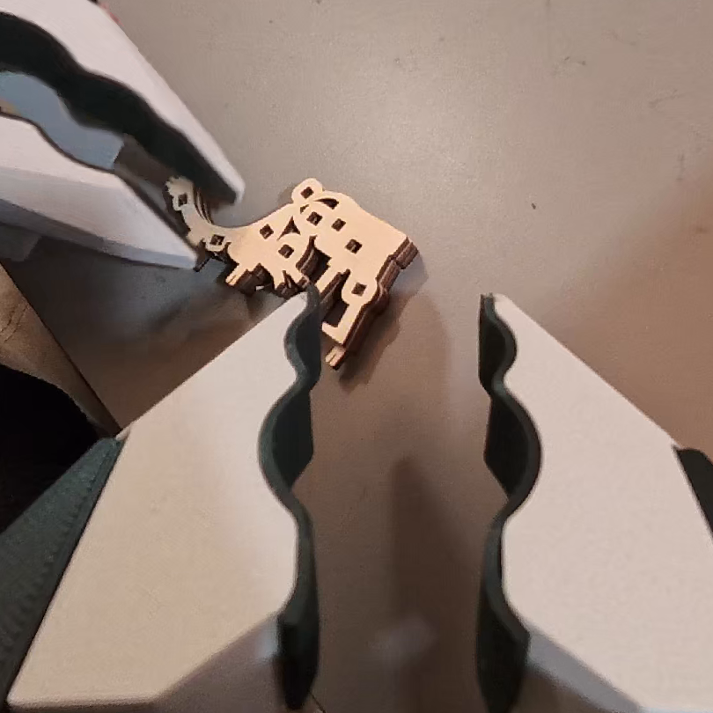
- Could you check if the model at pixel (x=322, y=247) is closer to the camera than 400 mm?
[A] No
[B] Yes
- B
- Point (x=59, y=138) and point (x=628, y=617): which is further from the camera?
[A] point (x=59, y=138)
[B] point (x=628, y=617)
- A
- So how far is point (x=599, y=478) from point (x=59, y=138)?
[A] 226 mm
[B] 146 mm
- A
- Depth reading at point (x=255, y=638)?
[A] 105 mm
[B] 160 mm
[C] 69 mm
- C
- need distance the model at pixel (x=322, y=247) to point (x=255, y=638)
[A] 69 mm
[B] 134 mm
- B
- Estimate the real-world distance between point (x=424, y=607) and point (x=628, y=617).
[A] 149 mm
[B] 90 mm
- B
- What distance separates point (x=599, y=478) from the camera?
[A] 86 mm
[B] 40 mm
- A
